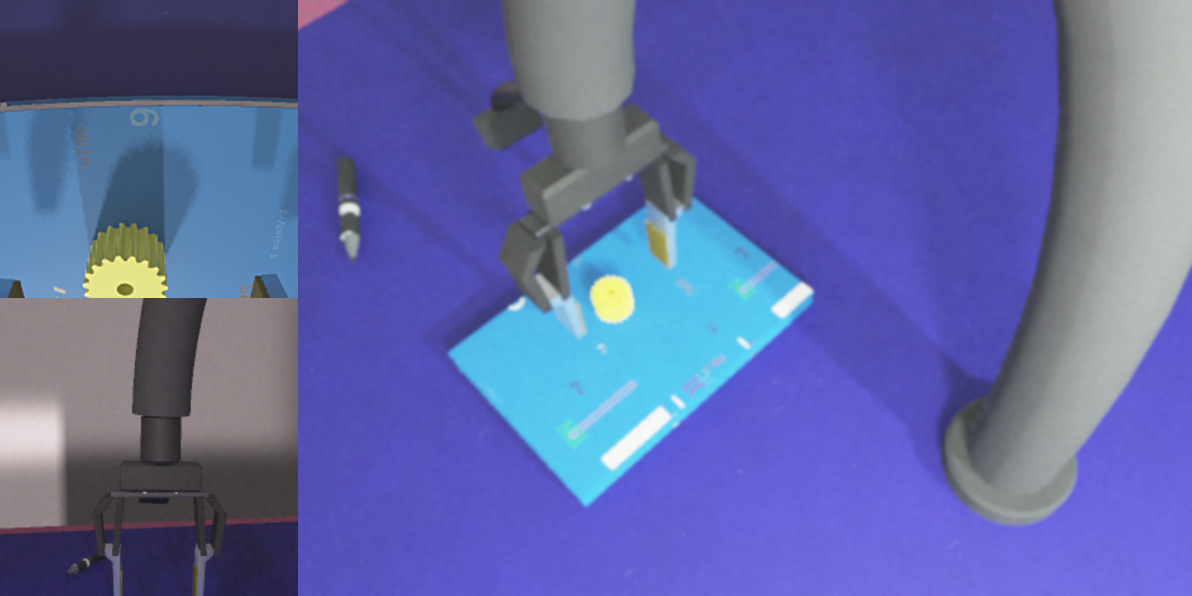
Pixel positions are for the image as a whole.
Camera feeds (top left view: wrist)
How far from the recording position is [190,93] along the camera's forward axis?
0.441ft

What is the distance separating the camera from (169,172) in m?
0.127

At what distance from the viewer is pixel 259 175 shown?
0.128 meters

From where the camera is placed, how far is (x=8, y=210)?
0.131m

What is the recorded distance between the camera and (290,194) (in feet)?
0.429

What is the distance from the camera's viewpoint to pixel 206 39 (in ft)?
0.418
